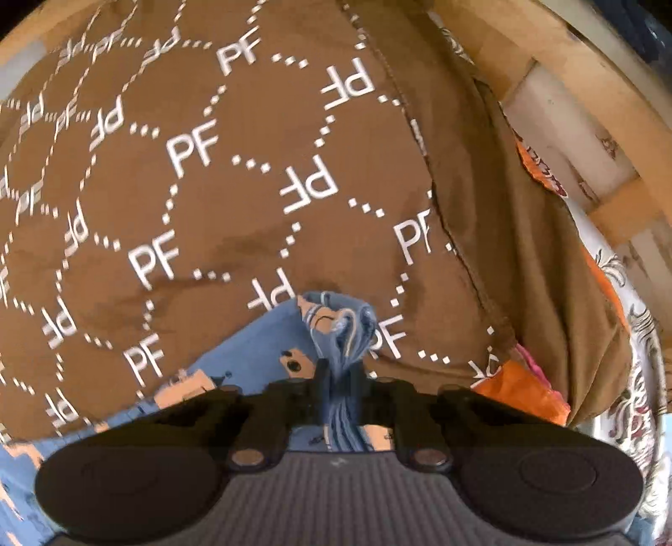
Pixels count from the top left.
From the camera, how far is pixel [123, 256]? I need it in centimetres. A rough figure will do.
roughly 14 centimetres
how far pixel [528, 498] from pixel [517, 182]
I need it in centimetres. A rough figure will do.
roughly 18 centimetres
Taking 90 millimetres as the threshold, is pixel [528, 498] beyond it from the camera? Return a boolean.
false
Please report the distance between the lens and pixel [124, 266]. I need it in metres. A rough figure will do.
roughly 0.14 metres
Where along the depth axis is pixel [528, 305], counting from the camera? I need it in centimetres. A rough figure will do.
roughly 16 centimetres
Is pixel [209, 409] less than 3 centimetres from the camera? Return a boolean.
false
